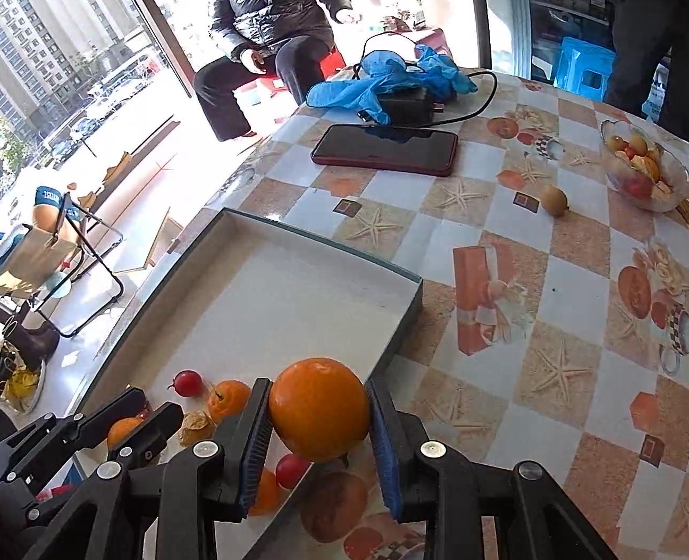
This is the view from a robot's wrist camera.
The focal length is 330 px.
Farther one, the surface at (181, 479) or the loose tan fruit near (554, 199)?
The loose tan fruit near (554, 199).
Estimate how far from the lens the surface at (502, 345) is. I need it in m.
0.213 metres.
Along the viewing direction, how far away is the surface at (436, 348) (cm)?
22.3 centimetres.
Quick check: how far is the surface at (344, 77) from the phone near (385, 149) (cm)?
23.0 centimetres.
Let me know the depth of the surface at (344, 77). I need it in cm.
47.1 centimetres.
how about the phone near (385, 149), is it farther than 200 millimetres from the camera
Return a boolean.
True
